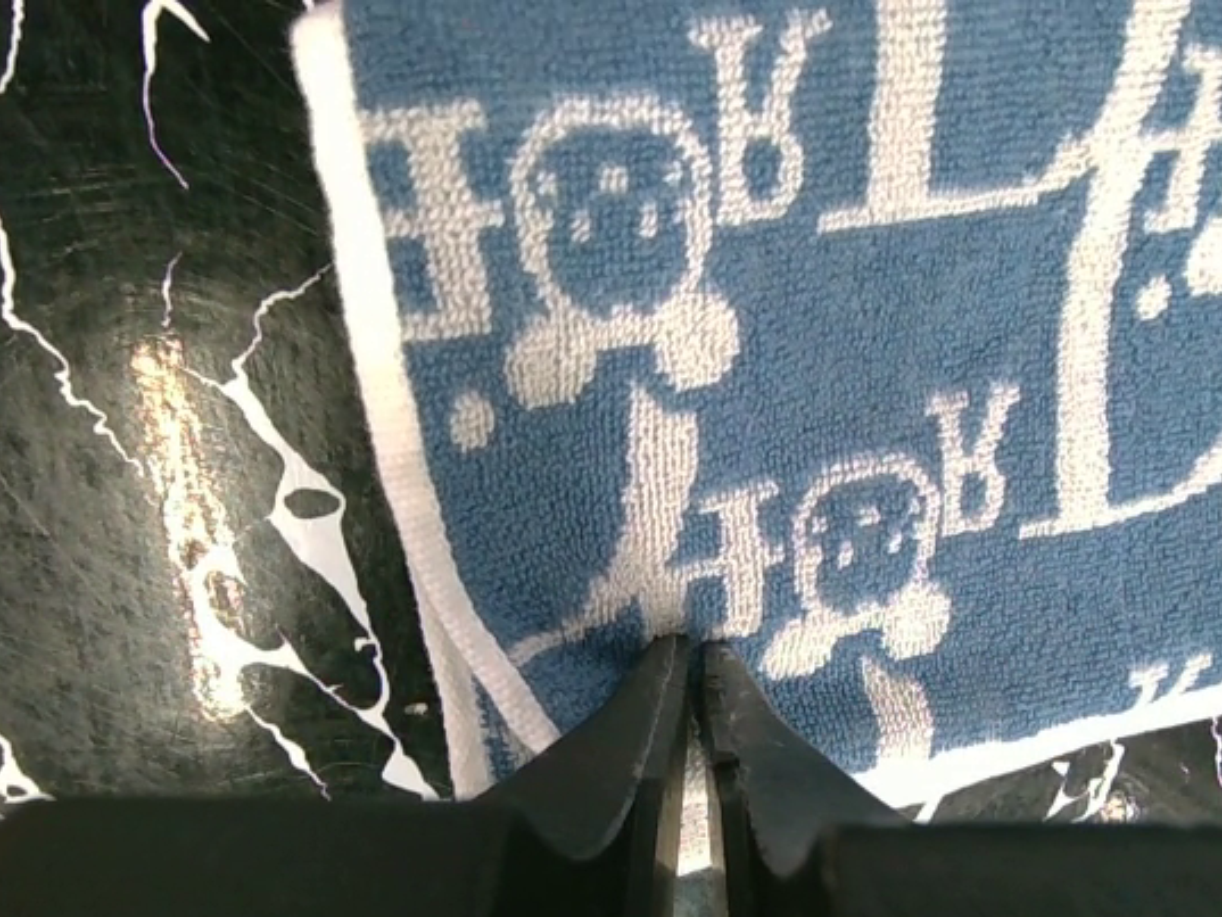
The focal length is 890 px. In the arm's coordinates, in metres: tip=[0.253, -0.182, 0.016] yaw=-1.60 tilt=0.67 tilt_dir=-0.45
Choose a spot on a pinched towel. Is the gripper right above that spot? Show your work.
Pinched towel: at (943, 353)
Spot straight below the gripper: (690, 669)
Error right in the picture: about 0.037 m
Error up in the picture: about 0.052 m
Picture right, in the arm's axes = (cos(yaw), sin(yaw)) = (cos(-1.60), sin(-1.60)) = (-0.029, -1.000)
Picture up, in the arm's axes = (-sin(yaw), cos(yaw)) = (1.000, -0.029)
Move = error right * picture right + error up * picture up = 0.037 * (-0.029, -1.000) + 0.052 * (1.000, -0.029) = (0.051, -0.039) m
Target = tip + move = (0.253, -0.182) + (0.051, -0.039) = (0.304, -0.221) m
Distance to move = sqrt(0.051^2 + (-0.039)^2) = 0.064 m
Lined up (within 0.02 m)? 0.064 >= 0.02, so no
